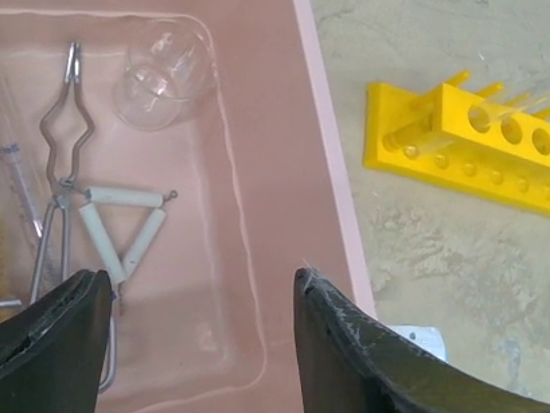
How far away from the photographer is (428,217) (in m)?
0.51

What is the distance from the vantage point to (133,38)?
394 millimetres

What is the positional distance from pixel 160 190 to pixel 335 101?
0.582ft

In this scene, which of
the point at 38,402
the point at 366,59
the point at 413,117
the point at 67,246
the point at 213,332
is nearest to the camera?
the point at 38,402

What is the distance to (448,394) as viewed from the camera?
73 mm

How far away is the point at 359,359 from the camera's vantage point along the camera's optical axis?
0.09 m

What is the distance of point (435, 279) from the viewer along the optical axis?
1.649 feet

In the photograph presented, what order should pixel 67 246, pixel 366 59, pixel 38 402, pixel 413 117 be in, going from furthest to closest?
pixel 366 59, pixel 413 117, pixel 67 246, pixel 38 402

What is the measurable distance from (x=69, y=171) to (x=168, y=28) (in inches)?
4.70

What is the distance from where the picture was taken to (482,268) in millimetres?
529

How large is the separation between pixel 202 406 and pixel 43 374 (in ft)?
0.87

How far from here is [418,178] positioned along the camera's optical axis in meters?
0.51

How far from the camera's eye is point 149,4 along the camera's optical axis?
14.82 inches

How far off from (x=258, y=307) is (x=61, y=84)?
20.6 cm

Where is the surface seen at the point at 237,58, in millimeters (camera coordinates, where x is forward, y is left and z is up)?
(377, 26, 98)

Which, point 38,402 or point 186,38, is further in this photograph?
point 186,38

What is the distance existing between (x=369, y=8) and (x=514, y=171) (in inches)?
7.86

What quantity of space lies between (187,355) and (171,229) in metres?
0.09

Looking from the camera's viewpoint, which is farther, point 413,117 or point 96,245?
point 413,117

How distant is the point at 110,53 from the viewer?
407 millimetres

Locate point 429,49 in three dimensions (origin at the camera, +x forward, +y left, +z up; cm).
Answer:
(55.8, -14.6, 15.0)

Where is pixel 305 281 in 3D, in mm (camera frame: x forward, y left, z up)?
(134, -7, -17)

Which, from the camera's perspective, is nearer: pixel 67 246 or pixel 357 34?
pixel 67 246
